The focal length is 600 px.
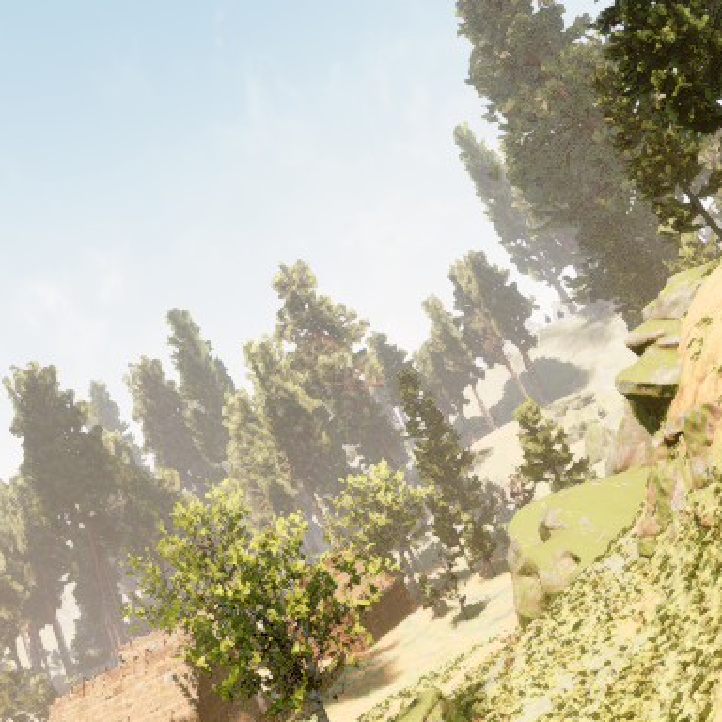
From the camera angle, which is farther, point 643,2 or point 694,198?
point 694,198

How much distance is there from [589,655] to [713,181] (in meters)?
30.7

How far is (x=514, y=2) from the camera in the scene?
74941 millimetres

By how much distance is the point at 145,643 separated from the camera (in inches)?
2682

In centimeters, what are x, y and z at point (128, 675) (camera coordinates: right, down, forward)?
(-1859, 2513, 4838)

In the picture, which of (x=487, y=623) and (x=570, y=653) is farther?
(x=487, y=623)

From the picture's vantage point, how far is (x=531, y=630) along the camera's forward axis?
2531 centimetres

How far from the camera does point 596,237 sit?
73226mm

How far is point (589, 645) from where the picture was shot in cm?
2021

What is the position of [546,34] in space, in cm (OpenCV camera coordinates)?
(2398, -4238, 7753)

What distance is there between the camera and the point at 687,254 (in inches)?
2285

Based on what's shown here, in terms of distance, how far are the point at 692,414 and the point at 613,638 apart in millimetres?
7546

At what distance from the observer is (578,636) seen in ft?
69.5

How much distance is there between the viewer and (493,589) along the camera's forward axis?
5208 cm

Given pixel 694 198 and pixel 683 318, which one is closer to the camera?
pixel 683 318

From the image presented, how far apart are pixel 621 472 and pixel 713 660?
25118 millimetres

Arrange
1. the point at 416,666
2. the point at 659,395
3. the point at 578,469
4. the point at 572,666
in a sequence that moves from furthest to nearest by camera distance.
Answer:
the point at 578,469 > the point at 416,666 > the point at 659,395 > the point at 572,666

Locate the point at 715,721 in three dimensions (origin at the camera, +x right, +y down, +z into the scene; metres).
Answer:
(7.14, 7.24, 12.32)

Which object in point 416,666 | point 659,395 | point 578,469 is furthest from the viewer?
point 578,469

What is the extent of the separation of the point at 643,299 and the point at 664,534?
56.1 m

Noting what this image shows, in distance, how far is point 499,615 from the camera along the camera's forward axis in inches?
1560

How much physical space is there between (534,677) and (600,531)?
427 inches

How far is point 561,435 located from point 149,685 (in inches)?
1586
